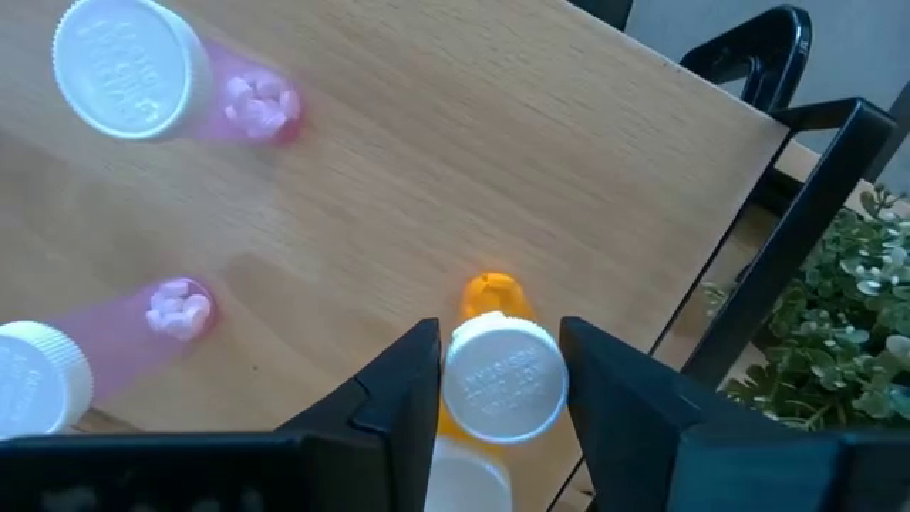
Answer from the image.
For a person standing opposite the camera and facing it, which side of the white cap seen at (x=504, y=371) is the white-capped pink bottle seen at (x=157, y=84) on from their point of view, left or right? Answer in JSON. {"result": "right"}
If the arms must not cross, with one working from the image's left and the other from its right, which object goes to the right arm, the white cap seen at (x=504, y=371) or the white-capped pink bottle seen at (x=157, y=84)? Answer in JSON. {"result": "the white cap"}
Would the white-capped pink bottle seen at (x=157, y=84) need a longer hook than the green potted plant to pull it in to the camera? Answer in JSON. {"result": "no"}
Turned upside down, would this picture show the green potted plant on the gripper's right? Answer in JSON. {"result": "no"}
